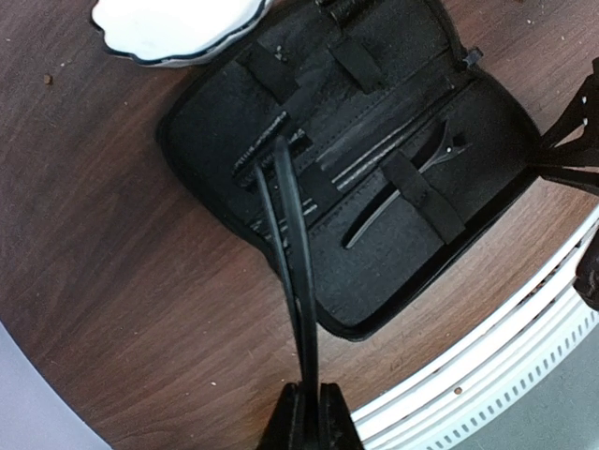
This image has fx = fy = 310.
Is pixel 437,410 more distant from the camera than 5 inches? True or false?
true

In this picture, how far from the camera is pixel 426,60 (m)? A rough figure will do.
approx. 0.19 meters

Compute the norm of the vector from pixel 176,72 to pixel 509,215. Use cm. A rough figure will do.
approx. 29 centimeters

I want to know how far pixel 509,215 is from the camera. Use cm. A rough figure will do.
approx. 22 centimeters

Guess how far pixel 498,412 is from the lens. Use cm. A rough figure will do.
approx. 26 centimeters

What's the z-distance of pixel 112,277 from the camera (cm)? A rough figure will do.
approx. 23 centimeters

